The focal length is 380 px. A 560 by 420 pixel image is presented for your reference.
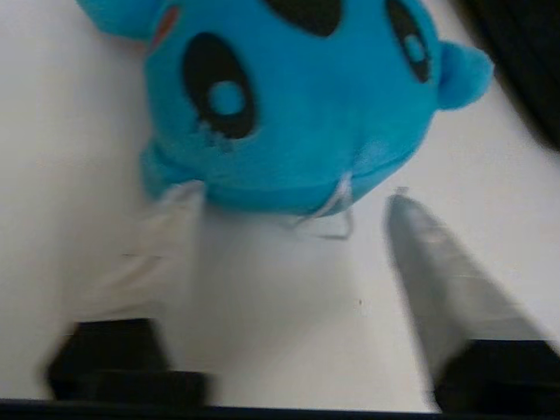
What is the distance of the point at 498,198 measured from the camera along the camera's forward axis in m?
0.243

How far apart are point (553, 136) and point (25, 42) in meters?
0.340

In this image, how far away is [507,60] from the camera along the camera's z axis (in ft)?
1.014

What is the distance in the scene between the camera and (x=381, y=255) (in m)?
0.185

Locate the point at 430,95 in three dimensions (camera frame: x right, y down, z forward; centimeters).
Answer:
(5.3, -4.0, 13.7)

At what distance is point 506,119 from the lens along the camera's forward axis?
0.976ft

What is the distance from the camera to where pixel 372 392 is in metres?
0.148

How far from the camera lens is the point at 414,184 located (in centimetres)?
22.0

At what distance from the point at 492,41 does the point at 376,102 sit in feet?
0.861

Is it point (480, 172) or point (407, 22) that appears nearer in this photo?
point (407, 22)

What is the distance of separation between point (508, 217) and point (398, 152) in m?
0.144

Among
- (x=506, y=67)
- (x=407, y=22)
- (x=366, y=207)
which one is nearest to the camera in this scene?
(x=407, y=22)

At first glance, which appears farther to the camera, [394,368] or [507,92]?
[507,92]

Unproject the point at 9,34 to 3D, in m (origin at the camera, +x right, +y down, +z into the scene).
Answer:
(-0.125, -0.081, 0.170)

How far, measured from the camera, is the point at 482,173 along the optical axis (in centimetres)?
25.1

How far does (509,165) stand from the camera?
268mm

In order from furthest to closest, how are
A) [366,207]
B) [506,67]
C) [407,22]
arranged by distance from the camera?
1. [506,67]
2. [366,207]
3. [407,22]

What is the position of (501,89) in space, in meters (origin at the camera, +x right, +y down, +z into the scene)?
(0.179, -0.097, 0.317)

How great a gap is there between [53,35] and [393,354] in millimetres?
215

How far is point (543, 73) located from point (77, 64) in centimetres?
31.2

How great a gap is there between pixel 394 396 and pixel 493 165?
17.8cm

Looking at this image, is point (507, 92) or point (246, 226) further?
point (507, 92)

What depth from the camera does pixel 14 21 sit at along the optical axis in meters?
0.175
